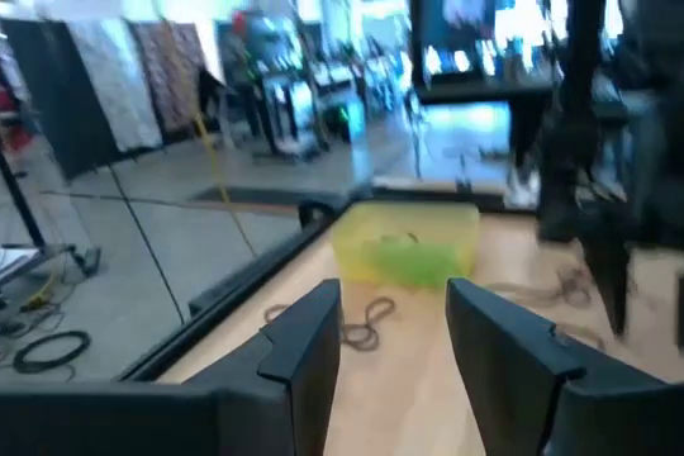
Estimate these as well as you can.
What's the approach distance from the fingertips to the shallow yellow plastic basket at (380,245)? Answer in a sentence.
Only counting the approach direction, the shallow yellow plastic basket is forward of the fingertip plane by 0.382 m.
